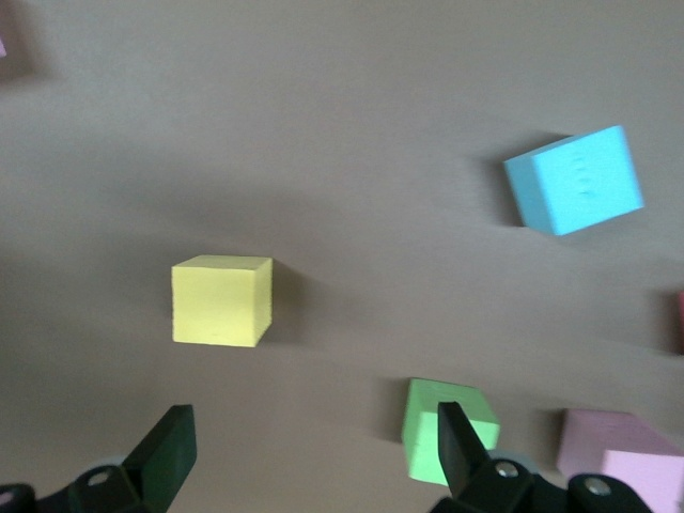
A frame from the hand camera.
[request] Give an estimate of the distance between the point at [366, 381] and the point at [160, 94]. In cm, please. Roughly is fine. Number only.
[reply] 30
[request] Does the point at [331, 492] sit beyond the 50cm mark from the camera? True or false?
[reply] False
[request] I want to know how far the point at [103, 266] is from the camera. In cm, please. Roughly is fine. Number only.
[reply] 37
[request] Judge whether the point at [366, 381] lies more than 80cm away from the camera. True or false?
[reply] False
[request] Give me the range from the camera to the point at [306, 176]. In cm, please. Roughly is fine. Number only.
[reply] 35
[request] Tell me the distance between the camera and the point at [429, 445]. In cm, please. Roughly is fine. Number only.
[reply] 32
